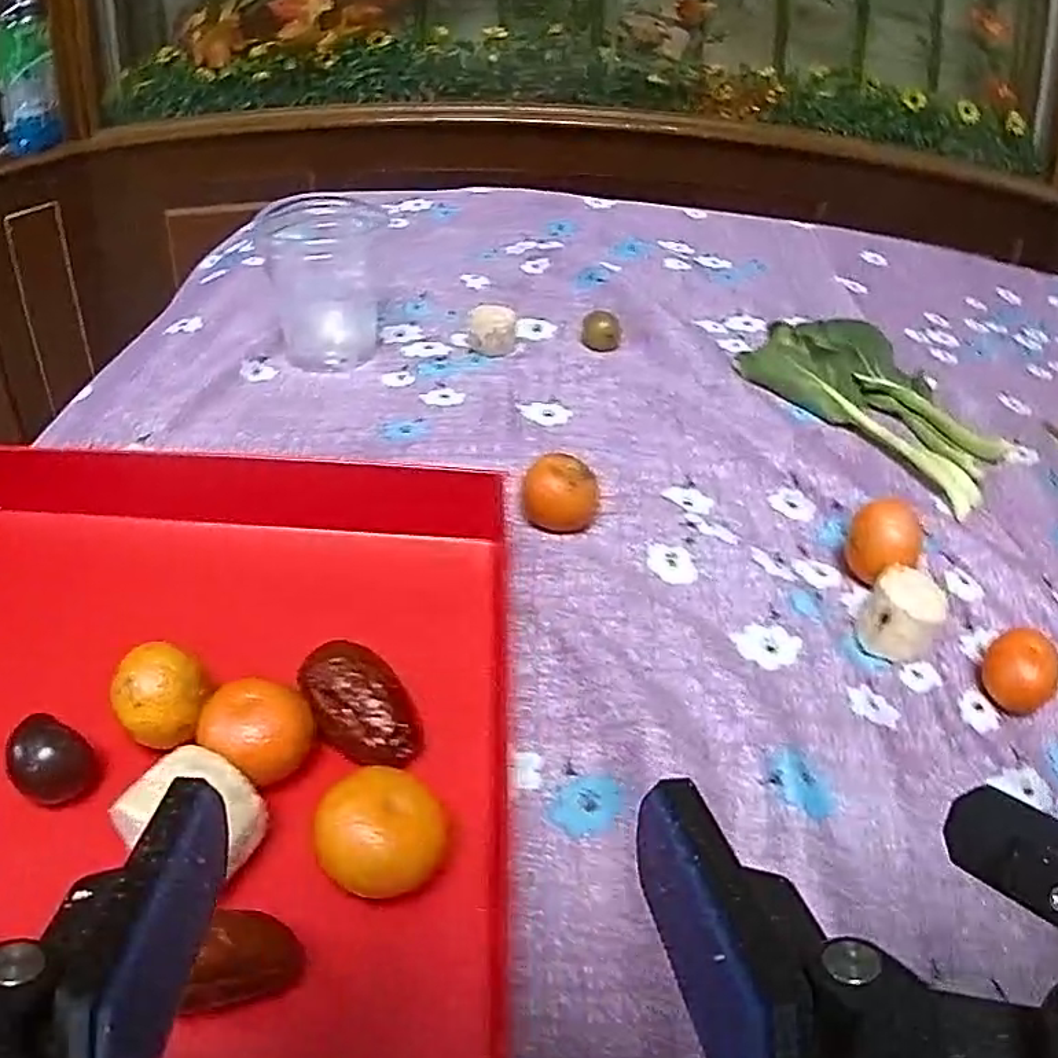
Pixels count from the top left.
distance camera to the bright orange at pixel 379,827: 20.8cm
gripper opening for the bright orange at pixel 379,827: 3.5cm
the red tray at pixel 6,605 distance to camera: 30.1cm
